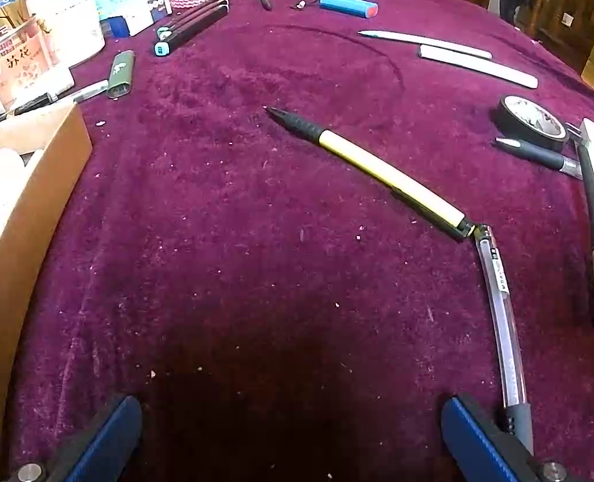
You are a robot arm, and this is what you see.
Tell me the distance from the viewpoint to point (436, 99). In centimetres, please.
23.6

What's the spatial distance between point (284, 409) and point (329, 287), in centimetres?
4.9

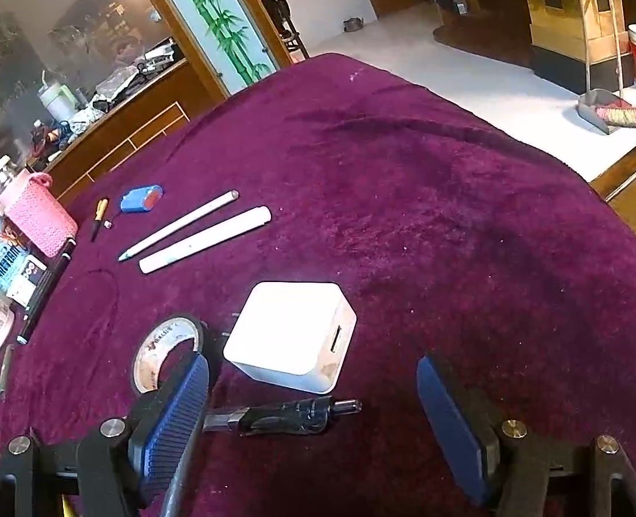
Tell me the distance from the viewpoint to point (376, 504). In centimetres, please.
10.7

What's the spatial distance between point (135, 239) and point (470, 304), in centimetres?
33.7

